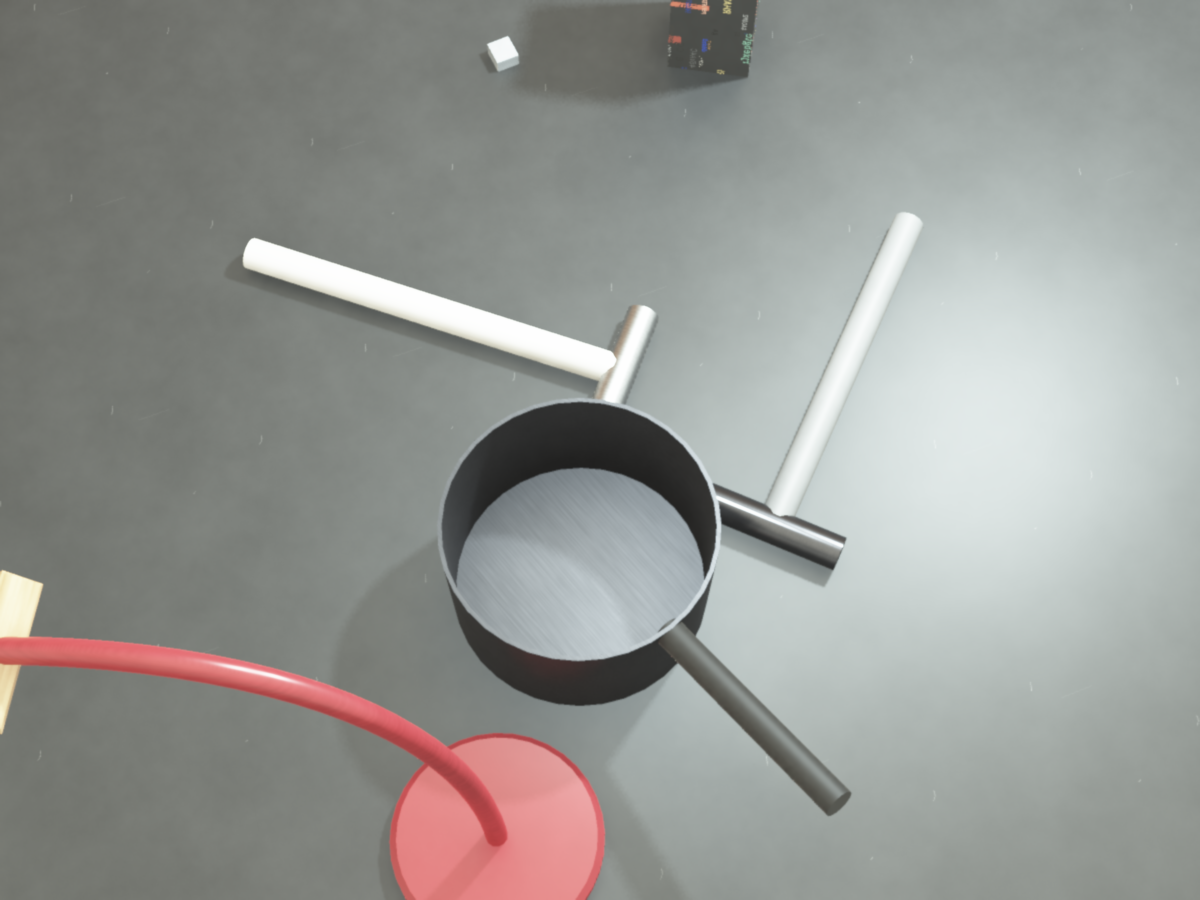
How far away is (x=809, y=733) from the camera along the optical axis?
1356 millimetres

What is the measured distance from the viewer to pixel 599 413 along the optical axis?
1355mm

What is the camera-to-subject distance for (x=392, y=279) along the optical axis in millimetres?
1516

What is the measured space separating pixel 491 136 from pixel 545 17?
133mm

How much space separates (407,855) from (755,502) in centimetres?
36.9

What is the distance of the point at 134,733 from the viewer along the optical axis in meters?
1.355

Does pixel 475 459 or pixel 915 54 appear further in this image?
pixel 915 54

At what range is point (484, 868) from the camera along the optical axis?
4.251 feet

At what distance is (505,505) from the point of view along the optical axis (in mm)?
1427

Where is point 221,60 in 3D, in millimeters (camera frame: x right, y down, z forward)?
(-329, -339, 1608)

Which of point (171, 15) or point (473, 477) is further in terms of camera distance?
point (171, 15)

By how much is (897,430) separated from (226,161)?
606mm

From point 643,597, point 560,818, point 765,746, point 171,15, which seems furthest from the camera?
point 171,15

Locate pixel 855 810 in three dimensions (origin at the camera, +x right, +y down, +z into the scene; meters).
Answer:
(0.184, 0.260, 1.332)

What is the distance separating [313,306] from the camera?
150.5cm

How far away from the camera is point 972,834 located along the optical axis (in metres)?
1.324

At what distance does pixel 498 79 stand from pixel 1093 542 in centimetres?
63.6
